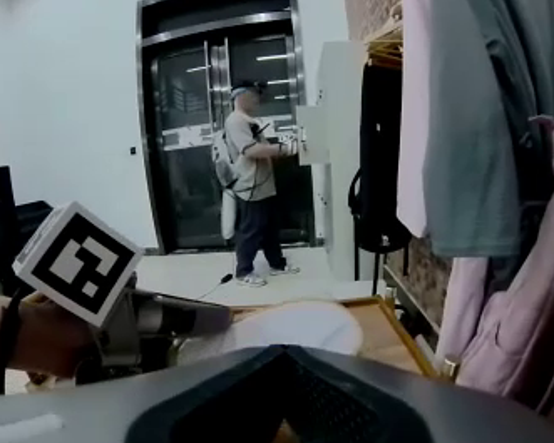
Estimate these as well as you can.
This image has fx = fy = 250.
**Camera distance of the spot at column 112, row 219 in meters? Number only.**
3.02

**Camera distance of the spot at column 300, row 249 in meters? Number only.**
2.80

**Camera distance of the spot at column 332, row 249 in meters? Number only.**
2.02

